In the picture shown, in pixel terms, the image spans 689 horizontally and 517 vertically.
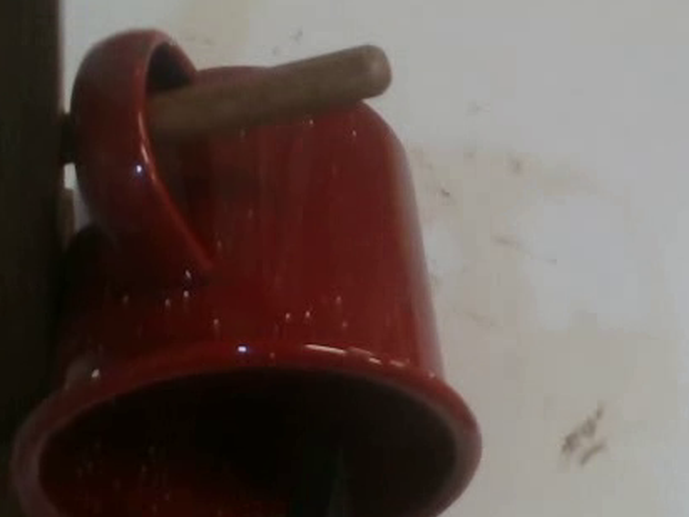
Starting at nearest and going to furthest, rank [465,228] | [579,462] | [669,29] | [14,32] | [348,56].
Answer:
[14,32], [348,56], [579,462], [465,228], [669,29]

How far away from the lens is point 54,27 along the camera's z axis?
0.553 feet

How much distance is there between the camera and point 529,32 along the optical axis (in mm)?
458

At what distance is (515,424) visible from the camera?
1.125ft

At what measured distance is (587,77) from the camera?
1.481 ft

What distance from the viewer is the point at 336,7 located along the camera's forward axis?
43.7cm

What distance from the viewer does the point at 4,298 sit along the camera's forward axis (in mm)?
227

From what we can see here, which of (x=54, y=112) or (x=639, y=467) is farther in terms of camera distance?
(x=639, y=467)

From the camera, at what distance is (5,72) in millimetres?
173

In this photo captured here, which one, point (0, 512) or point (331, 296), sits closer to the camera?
point (331, 296)

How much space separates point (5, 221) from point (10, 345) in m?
0.049

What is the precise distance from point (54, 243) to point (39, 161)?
1.12 inches

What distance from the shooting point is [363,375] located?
0.660 feet

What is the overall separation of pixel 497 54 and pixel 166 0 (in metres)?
0.142

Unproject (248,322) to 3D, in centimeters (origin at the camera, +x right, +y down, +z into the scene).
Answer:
(-1.9, 1.2, 19.7)

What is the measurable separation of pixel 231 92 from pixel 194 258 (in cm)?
3.4

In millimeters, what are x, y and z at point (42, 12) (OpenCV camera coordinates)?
(-48, -39, 164)

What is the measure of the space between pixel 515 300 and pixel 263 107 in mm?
203

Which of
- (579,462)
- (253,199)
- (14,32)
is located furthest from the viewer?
(579,462)

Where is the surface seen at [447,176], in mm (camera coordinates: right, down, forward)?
(41, -32, 398)

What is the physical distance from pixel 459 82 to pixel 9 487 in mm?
244

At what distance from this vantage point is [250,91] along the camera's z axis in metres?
0.190

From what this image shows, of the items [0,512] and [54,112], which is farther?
[0,512]
